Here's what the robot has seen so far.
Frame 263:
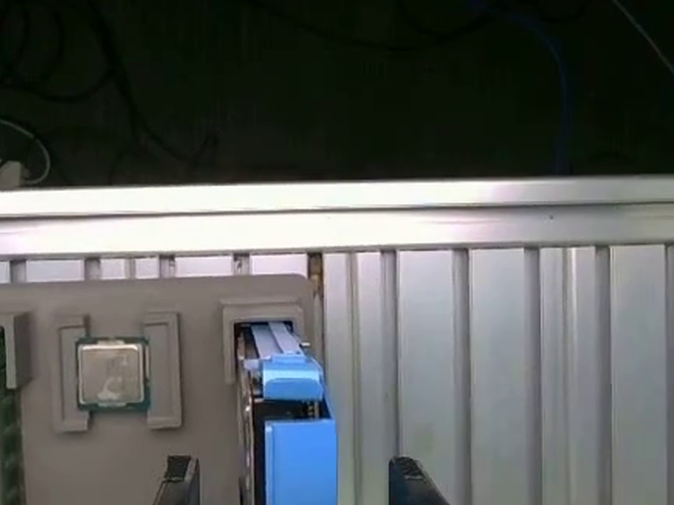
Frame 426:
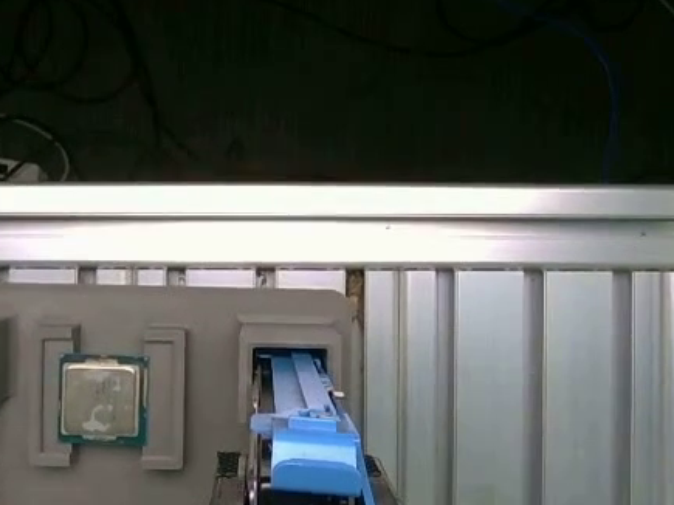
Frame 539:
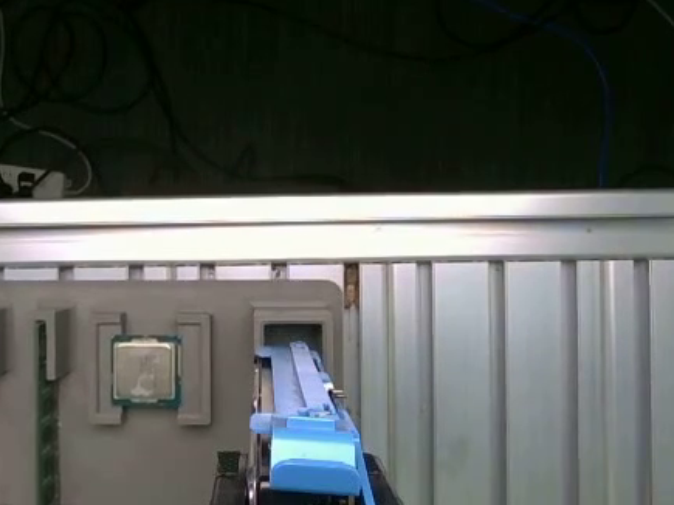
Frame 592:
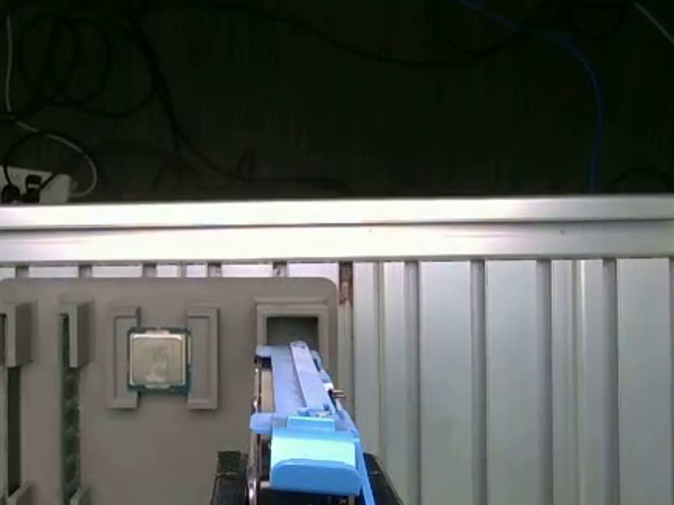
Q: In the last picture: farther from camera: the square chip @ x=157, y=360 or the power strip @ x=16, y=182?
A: The power strip sits farther back.
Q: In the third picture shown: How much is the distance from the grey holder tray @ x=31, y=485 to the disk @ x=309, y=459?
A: Around 0.260 meters.
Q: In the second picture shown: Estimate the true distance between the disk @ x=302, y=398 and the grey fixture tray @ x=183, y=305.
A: 0.107 meters
